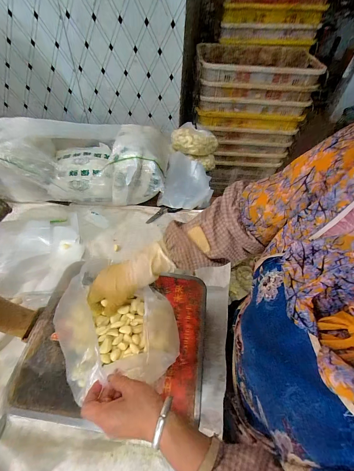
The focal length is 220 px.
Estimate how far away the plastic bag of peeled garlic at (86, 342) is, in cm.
42.1
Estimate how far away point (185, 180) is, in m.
0.83
